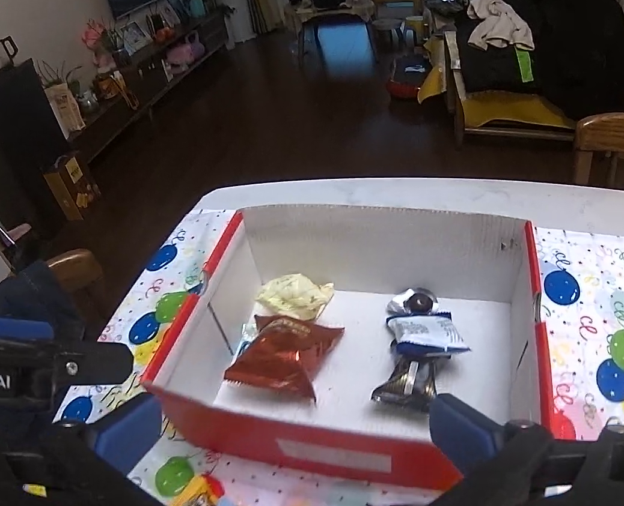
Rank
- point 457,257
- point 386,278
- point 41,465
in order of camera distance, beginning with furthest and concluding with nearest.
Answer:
point 386,278
point 457,257
point 41,465

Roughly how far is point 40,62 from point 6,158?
918mm

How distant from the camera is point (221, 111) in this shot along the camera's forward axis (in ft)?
9.427

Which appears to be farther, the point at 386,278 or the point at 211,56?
the point at 211,56

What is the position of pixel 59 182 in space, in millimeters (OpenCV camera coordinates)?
(-1297, -391, 2045)

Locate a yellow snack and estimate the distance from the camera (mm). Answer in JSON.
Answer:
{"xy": [199, 498], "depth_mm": 308}

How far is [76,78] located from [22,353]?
314.2 cm

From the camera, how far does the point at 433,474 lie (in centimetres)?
27.3

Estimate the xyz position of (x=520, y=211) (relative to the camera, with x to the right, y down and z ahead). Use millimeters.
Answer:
(269, -58, 535)

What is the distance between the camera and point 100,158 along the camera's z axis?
2710mm

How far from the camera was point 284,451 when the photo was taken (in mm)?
302

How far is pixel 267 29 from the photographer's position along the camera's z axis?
4.388 metres

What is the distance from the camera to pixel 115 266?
180.3cm

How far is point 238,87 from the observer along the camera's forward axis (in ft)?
10.444

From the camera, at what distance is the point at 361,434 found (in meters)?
0.245

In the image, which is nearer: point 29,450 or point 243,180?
point 29,450

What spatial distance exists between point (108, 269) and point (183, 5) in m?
3.141

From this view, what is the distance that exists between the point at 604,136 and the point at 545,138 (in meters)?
1.339
